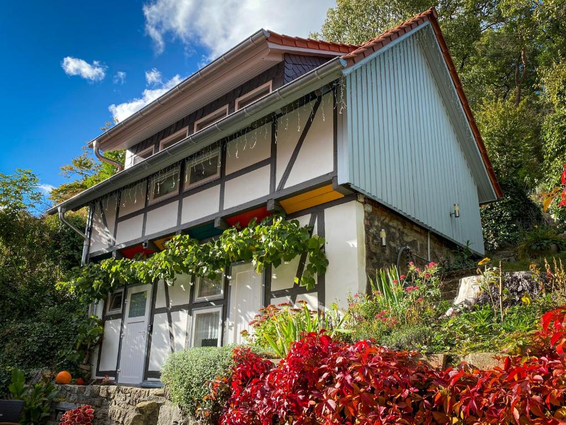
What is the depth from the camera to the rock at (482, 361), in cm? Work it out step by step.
Edge pixels: (463, 358), (501, 356)
Physical span across the view ≈ 31.5 cm
Span in pixels = sqrt((501 - 463)^2 + (358 - 356)^2) = 38 px
Focal length ≈ 470 px
Depth = focal length * physical span / span in pixels = 470 * 31.5 / 38 = 389.6 cm
